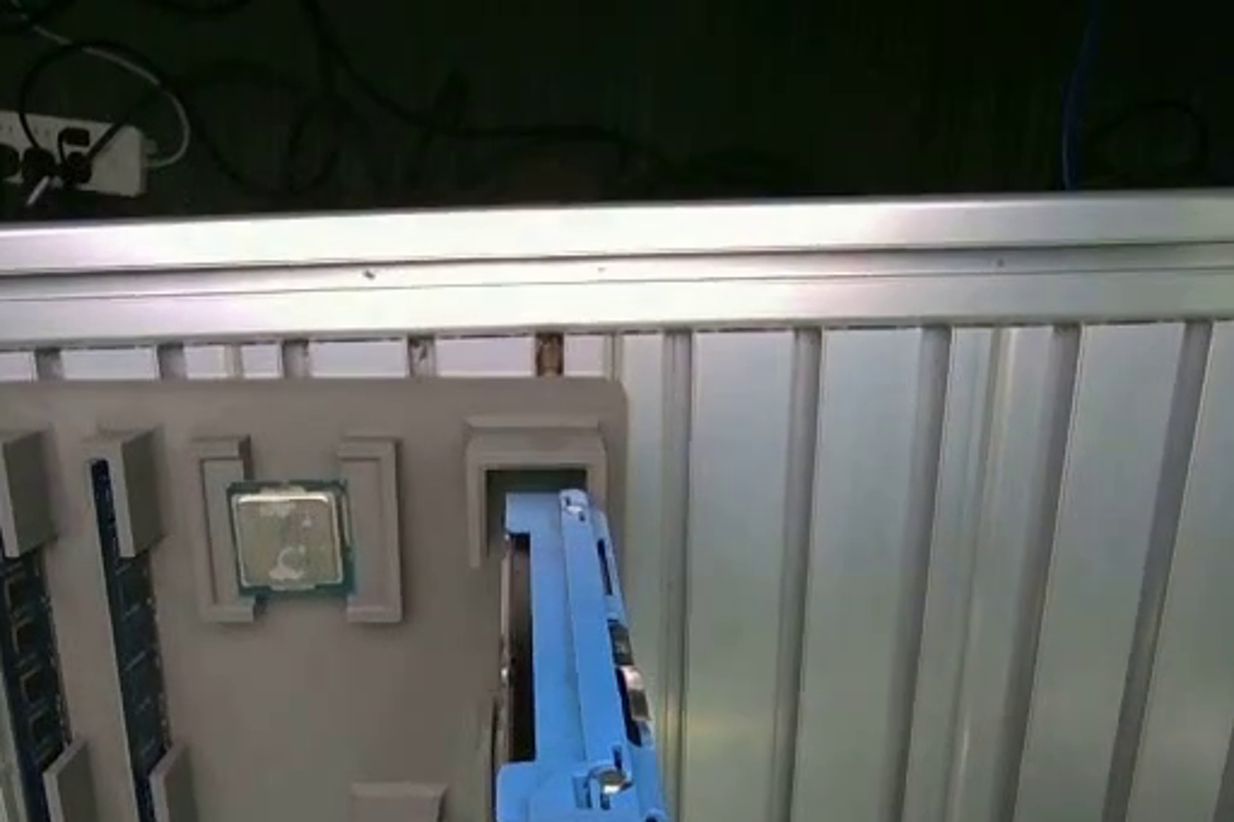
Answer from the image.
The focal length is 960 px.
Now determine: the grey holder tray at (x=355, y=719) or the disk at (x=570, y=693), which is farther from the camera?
My answer is the grey holder tray.
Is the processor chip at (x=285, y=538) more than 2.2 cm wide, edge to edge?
yes
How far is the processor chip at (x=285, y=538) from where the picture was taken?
Close to 30 cm.
